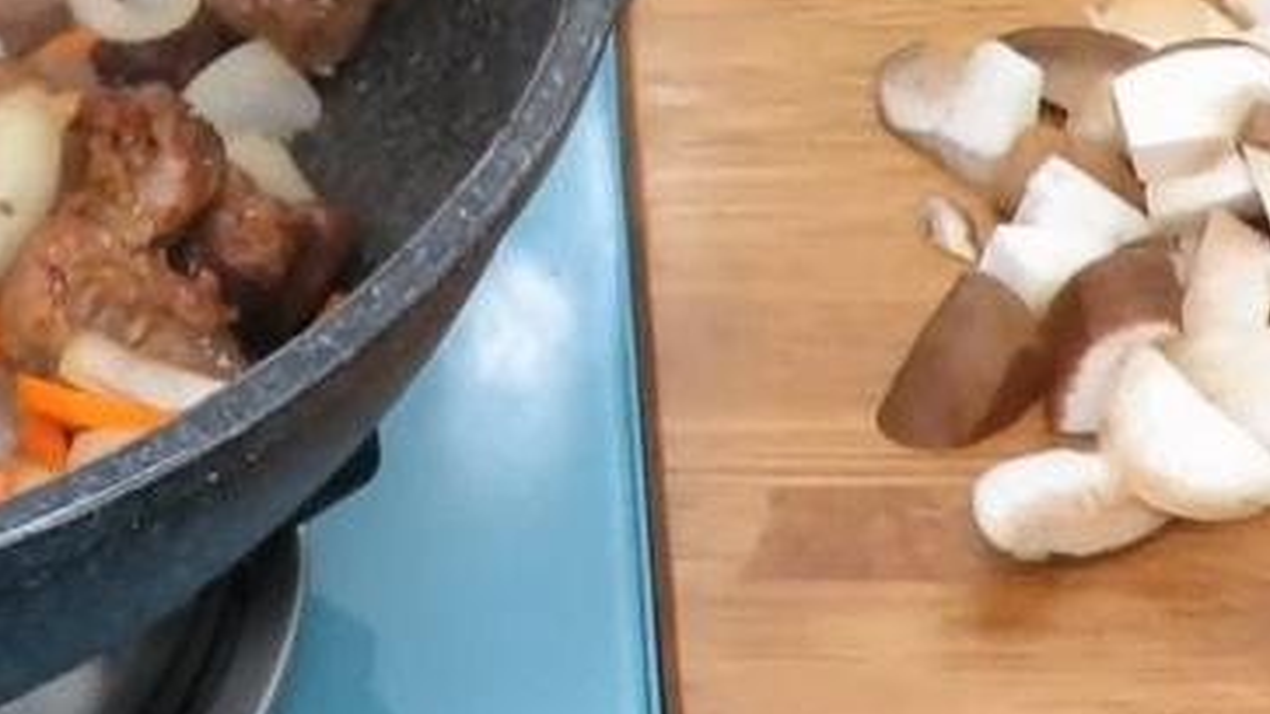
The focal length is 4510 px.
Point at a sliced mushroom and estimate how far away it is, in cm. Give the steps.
Position in the image: (1058, 505)
Edges: (970, 502), (1166, 516)
Size in the image = sqrt((1166 - 970)**2 + (516 - 502)**2) = 196 px
Physical size ~ 3.3 cm
Distance from the camera = focal length * physical size / size in the image = 4510 * 3.3 / 196 = 75.9 cm
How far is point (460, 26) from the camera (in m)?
0.740
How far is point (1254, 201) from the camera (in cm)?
81.5
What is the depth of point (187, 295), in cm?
70.7
